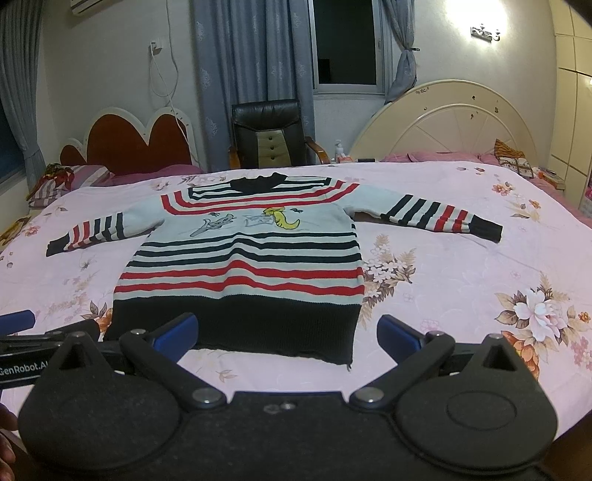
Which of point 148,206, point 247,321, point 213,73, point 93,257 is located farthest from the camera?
point 213,73

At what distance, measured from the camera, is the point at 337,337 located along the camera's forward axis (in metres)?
0.319

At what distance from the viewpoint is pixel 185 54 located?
148.8 centimetres

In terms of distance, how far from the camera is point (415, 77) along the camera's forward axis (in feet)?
5.011

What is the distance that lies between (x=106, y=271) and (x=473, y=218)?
2.516 feet

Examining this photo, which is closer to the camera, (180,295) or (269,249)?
(180,295)

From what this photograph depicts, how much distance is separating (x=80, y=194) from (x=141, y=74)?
1.398 metres

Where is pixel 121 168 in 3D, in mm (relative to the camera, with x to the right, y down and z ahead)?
(-1378, -689, 1850)

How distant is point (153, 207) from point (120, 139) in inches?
65.13

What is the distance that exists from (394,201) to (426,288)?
0.934 ft

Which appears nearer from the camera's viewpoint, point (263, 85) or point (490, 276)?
point (490, 276)

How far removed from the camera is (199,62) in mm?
1463

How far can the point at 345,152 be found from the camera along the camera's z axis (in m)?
1.948

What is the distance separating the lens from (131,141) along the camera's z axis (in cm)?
176.0

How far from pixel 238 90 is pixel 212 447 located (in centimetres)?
192.0

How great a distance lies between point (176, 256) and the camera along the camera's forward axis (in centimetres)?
48.5

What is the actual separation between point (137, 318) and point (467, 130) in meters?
2.386

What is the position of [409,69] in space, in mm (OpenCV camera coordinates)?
(821, -1293, 1484)

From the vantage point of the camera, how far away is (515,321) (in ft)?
0.959

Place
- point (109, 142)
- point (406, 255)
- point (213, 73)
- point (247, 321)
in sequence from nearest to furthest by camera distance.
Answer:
1. point (247, 321)
2. point (406, 255)
3. point (213, 73)
4. point (109, 142)

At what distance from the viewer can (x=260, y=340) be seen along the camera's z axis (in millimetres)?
326

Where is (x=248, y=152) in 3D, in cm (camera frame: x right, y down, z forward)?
(-27.0, -62.9, 162.5)

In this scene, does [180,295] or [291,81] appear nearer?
[180,295]
